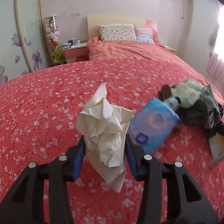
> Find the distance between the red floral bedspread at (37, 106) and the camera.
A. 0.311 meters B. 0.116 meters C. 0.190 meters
C
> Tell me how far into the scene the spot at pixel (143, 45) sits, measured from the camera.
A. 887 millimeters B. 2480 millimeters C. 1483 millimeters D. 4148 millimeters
C
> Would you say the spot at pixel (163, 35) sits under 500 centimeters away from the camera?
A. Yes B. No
A
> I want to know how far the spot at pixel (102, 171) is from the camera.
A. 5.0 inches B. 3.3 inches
B
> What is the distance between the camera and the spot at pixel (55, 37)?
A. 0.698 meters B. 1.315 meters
B
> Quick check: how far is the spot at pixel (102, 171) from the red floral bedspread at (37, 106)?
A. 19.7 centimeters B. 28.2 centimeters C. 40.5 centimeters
A
